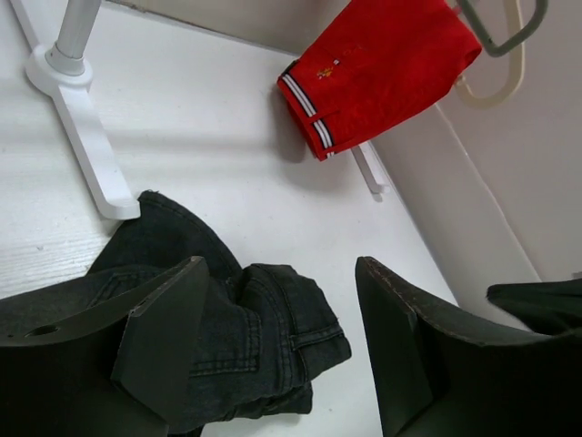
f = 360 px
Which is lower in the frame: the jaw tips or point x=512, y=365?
Point x=512, y=365 is lower in the frame.
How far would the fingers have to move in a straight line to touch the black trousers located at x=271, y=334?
About 15.2 cm from the black trousers.
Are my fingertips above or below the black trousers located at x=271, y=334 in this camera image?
In the camera image, the fingertips are above the black trousers located at x=271, y=334.
